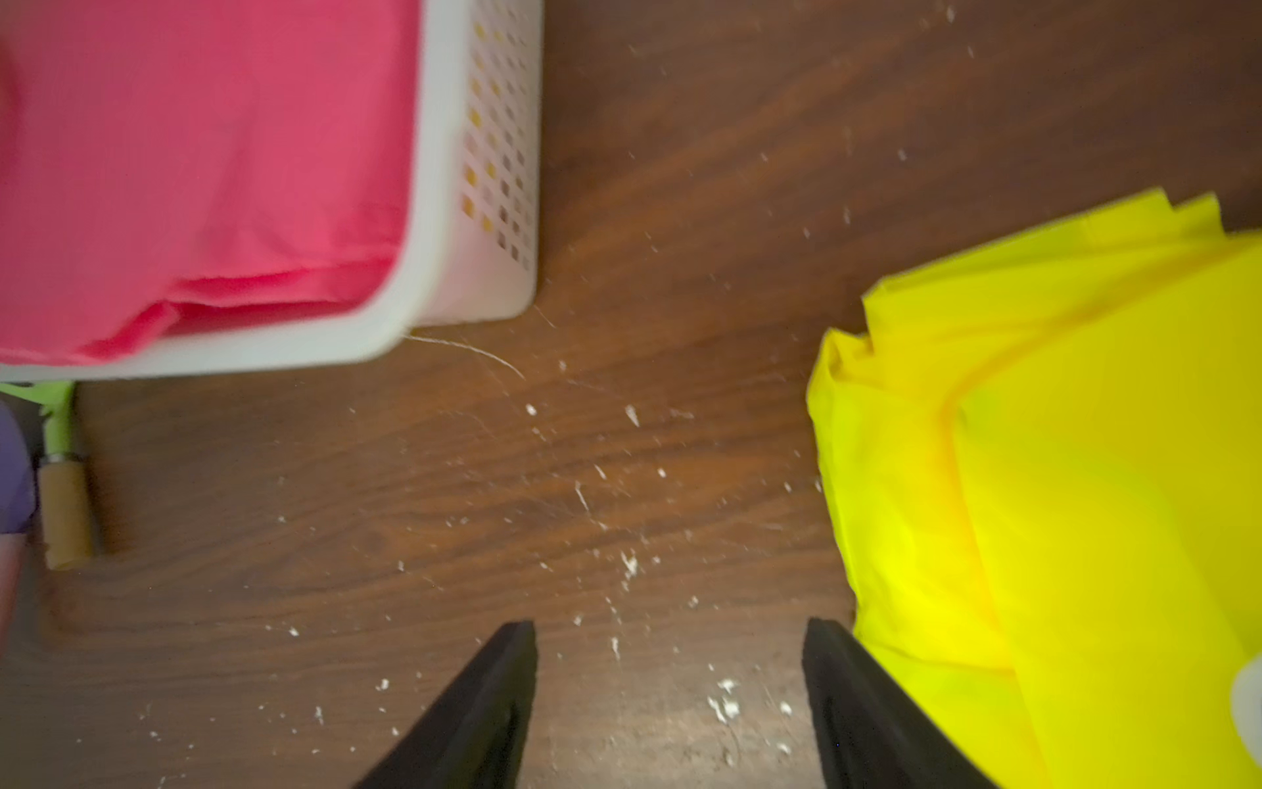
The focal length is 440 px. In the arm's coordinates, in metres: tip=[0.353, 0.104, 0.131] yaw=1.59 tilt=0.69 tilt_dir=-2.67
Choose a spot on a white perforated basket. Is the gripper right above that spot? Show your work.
White perforated basket: pixel (478, 205)
Where the gripper would land: (736, 556)
Offset right in the image ~ -0.081 m
Offset up in the image ~ 0.127 m
Image right, in the arm's axes = (cos(yaw), sin(yaw)) = (cos(1.59), sin(1.59)) = (-0.019, 1.000)
Image up, in the arm's axes = (-sin(yaw), cos(yaw)) = (-1.000, -0.019)
Move = offset right * image right + offset up * image up = -0.081 * (-0.019, 1.000) + 0.127 * (-1.000, -0.019) = (-0.125, -0.083) m
New position = tip + move = (0.353, 0.104) + (-0.125, -0.083) = (0.228, 0.021) m
Length of the move = sqrt((-0.125)**2 + (-0.083)**2) = 0.150 m
Lined up (within 0.02 m)? 0.150 >= 0.02, so no
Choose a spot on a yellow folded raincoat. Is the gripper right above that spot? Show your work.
Yellow folded raincoat: pixel (1059, 478)
Where the gripper would land: (736, 556)
Offset right in the image ~ 0.104 m
Offset up in the image ~ 0.034 m
Image right, in the arm's axes = (cos(yaw), sin(yaw)) = (cos(1.59), sin(1.59)) = (-0.019, 1.000)
Image up, in the arm's axes = (-sin(yaw), cos(yaw)) = (-1.000, -0.019)
Move = offset right * image right + offset up * image up = 0.104 * (-0.019, 1.000) + 0.034 * (-1.000, -0.019) = (-0.036, 0.103) m
New position = tip + move = (0.353, 0.104) + (-0.036, 0.103) = (0.317, 0.207) m
Length of the move = sqrt((-0.036)**2 + 0.103**2) = 0.109 m
Lined up (within 0.02 m)? 0.109 >= 0.02, so no
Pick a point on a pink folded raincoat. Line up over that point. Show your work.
Pink folded raincoat: pixel (192, 149)
Where the gripper would land: (736, 556)
Offset right in the image ~ -0.179 m
Offset up in the image ~ 0.144 m
Image right, in the arm's axes = (cos(yaw), sin(yaw)) = (cos(1.59), sin(1.59)) = (-0.019, 1.000)
Image up, in the arm's axes = (-sin(yaw), cos(yaw)) = (-1.000, -0.019)
Move = offset right * image right + offset up * image up = -0.179 * (-0.019, 1.000) + 0.144 * (-1.000, -0.019) = (-0.141, -0.182) m
New position = tip + move = (0.353, 0.104) + (-0.141, -0.182) = (0.212, -0.078) m
Length of the move = sqrt((-0.141)**2 + (-0.182)**2) = 0.230 m
Lined up before moving (within 0.02 m)? 0.230 >= 0.02, so no
